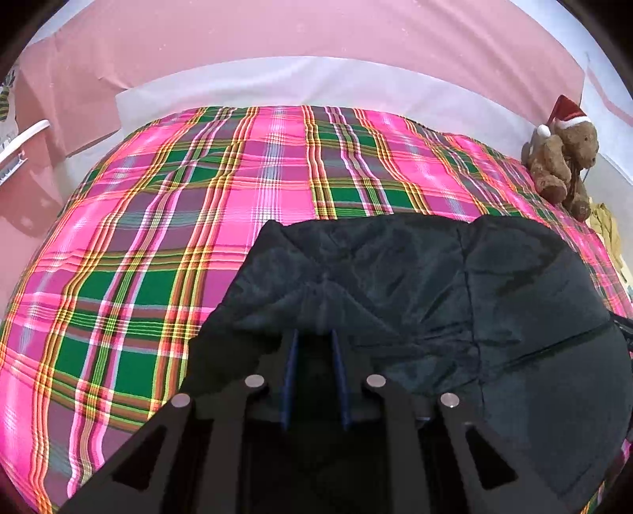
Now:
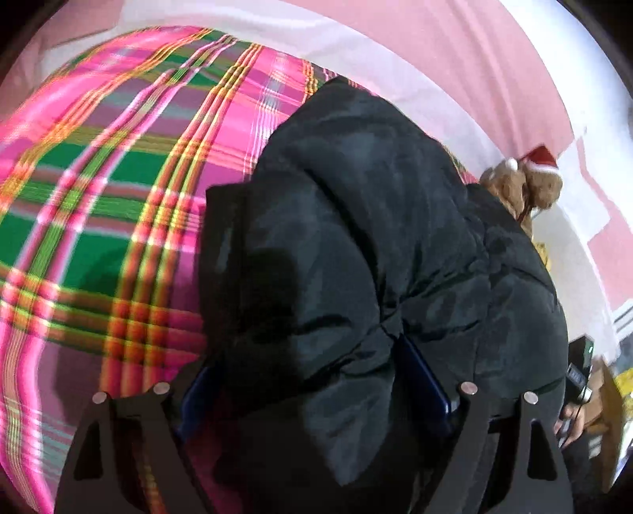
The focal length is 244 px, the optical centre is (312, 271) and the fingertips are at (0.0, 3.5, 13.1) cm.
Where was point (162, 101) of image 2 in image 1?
[168, 211]
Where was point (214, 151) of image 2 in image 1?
[215, 255]
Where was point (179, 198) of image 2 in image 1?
[189, 312]
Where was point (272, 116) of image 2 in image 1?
[273, 189]
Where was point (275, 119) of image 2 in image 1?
[276, 192]
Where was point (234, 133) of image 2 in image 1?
[234, 227]
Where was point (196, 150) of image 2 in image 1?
[200, 258]
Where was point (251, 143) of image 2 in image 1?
[250, 233]
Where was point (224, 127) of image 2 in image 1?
[224, 224]
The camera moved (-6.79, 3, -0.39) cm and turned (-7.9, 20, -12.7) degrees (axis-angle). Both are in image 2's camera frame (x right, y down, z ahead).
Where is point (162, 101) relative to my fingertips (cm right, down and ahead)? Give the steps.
Match in image 1: (168, 211)
Lens distortion: too large to triangulate
Depth ≈ 16.8 cm
Right of the camera ≈ -15.4 cm
Down from the camera ≈ -17.5 cm
Offset = (right, down, depth) − fingertips = (-15.4, -17.5, 16.8) − (0.0, 3.5, 13.1) = (-15.4, -21.0, 3.7) cm
Between the fingers? no
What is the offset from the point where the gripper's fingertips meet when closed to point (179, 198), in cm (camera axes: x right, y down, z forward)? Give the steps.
Match in image 1: (189, 312)
Lens distortion: large, but it mostly cancels out here
Corrected for the turn = (189, 312) rotated by (7.9, -20, 12.7) degrees = (50, 238)
Parallax in x = 50 − 179 = -129 px
Pixels from centre = 50 − 312 = -262 px
Depth = (focal length × move right − pixels from centre × move ahead) ÷ parallax = (244 × (-6.79) − (-262) × (-0.39)) ÷ (-129) = (-1656.76 − 102.18) ÷ (-129) = -1758.94 ÷ (-129) = 13.6 cm
Right of the camera ≈ -8.6 cm
Down from the camera ≈ -4.7 cm
Offset = (right, down, depth) − fingertips = (-8.6, -4.7, 13.6) − (0.0, 3.5, 13.1) = (-8.6, -8.2, 0.5) cm
Between the fingers? no
